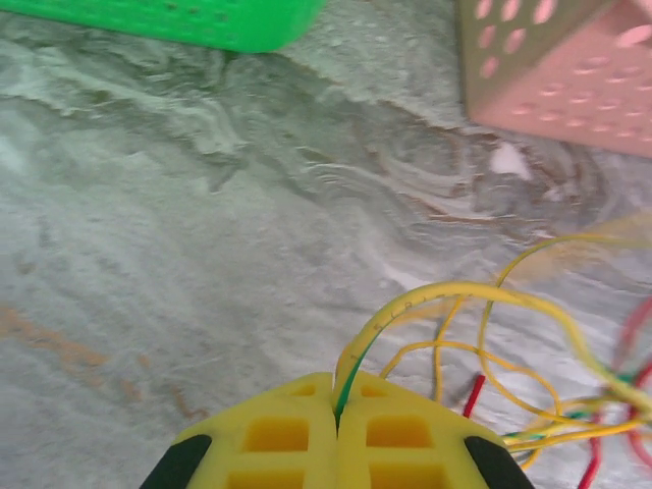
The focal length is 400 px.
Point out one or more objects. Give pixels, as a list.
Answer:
- yellow-and-green strand (408, 300)

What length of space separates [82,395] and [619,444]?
0.211m

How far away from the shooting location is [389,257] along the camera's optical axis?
159 millimetres

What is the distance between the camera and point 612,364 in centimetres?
17.9

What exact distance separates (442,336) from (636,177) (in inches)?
5.78

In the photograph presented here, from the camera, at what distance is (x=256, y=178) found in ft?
0.495

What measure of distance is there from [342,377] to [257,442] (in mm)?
21

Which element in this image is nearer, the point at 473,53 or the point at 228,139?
the point at 228,139

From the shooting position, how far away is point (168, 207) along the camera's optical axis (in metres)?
0.140

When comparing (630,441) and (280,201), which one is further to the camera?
(630,441)

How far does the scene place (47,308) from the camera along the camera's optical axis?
0.123 metres

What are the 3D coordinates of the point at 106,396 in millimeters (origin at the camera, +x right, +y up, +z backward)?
(-69, -47, -122)

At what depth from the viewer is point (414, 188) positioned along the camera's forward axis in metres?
0.169

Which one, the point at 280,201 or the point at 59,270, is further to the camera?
the point at 280,201

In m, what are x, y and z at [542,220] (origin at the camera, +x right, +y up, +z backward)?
(0.099, 0.011, -0.185)

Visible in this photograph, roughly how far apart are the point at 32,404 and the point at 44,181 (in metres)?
0.070

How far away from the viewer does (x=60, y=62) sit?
140mm

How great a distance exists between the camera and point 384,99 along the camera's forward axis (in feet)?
0.574
